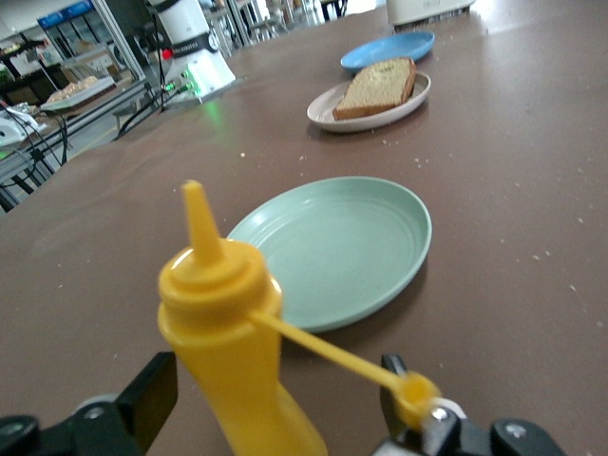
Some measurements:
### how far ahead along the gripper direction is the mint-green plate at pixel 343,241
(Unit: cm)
18.9 cm

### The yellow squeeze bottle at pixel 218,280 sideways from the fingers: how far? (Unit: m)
Left: 0.019 m

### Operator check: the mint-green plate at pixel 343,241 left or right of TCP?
Right

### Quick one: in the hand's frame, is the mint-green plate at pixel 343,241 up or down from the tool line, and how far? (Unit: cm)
Up: 2.6 cm

